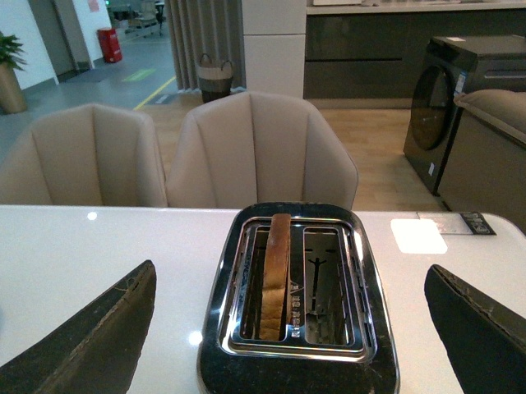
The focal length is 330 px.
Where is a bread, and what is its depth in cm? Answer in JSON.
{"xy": [275, 275], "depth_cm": 27.4}
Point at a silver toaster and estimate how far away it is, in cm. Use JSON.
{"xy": [297, 361], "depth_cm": 23.8}
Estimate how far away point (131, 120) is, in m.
0.831
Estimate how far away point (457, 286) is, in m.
0.087
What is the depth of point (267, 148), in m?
0.910
